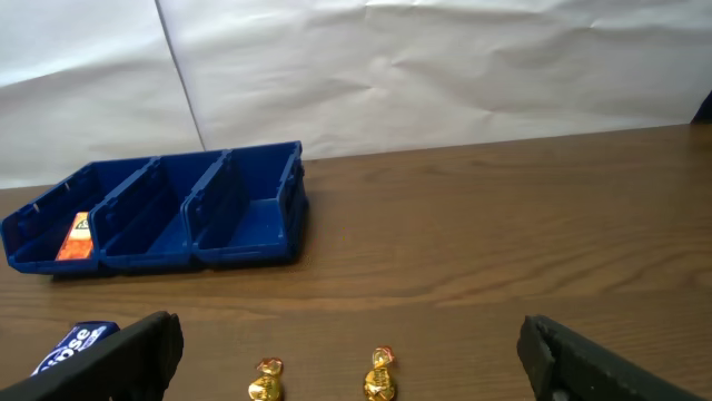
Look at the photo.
Query: Vertical misalignment, gripper frame, to the blue rectangular mint pack at pixel x=90, y=332: how much and which way in cm? Just the number. Use signs: + is down.
Result: 16.6
Query: Give the depth of the blue rectangular mint pack at pixel x=90, y=332 relative to the camera. Answer in cm. Just the number.
Result: 30.5
Query: Is the target, the blue rectangular mint pack at pixel x=90, y=332, left or right of where the fingers are?
Result: left
Query: For a straight-on approach to the gold candy at pixel x=379, y=385, what lateral and vertical repositioning does the gripper need first in cm? Just the number. Positive means left and down.
Result: -1.6, 15.5
Query: Along the approach axis only, how far from the fingertips to the gold candy at pixel x=379, y=385 in cm? Just the number.
Result: 8.8
